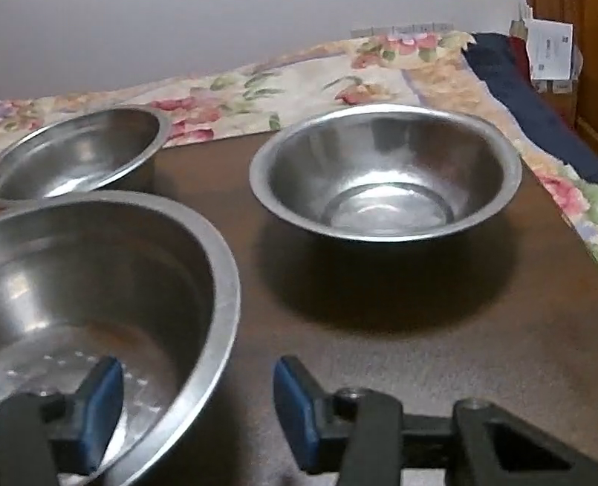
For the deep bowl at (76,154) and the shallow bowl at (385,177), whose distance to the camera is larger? The deep bowl lies farther out.
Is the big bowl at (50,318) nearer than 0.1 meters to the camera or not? No.
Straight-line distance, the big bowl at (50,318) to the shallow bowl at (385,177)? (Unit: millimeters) Roughly 189 millimeters.
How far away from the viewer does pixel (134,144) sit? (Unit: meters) It's roughly 0.347 meters from the lens.
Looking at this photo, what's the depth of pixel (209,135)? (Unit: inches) It's roughly 41.3 inches from the lens.
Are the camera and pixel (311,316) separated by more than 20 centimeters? Yes.
